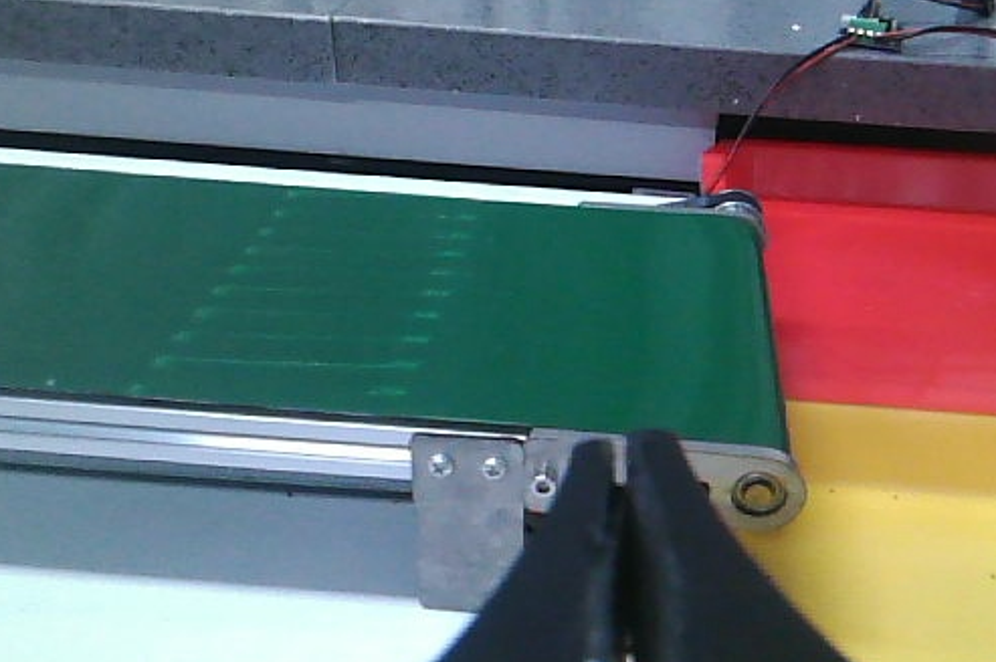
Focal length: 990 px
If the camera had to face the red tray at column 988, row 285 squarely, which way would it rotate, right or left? right
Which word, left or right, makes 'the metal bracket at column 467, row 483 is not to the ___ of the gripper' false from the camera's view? left
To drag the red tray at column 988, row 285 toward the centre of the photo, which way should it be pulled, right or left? left
